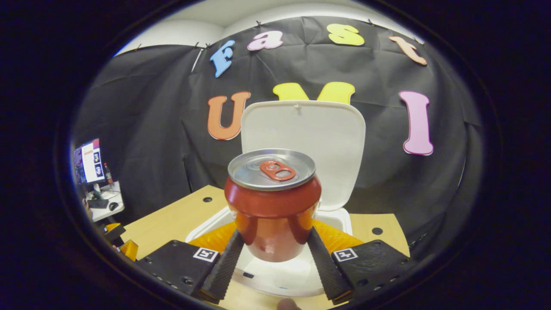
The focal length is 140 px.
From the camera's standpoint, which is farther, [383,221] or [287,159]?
[383,221]

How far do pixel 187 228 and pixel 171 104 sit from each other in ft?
3.137

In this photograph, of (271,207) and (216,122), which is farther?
(216,122)

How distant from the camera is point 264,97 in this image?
578mm

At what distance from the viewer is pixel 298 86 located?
50.0 cm

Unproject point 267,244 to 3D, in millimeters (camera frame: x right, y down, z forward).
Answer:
(-7, 73, 87)

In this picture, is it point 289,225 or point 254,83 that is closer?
point 289,225

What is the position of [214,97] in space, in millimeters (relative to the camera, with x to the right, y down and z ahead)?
(-392, -451, 704)

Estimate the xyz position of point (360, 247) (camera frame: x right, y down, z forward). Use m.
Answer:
(0.057, 0.067, 0.062)

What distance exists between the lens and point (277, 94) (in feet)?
1.786

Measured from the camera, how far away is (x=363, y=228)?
43.9 cm

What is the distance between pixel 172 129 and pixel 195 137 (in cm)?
24.1

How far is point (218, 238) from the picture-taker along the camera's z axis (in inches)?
3.62

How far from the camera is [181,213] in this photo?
0.520m

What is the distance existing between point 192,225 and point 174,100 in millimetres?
975

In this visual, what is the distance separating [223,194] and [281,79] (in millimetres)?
760

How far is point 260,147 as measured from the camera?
220mm

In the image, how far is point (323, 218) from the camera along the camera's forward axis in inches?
8.07

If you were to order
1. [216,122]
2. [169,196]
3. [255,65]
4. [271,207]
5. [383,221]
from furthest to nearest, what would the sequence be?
[169,196] > [216,122] > [255,65] > [383,221] > [271,207]

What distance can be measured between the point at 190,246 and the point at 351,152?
21.4 cm

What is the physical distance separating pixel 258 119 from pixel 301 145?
8.2cm

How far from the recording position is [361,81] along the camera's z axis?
385 millimetres

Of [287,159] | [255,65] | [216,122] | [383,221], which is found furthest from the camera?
[216,122]
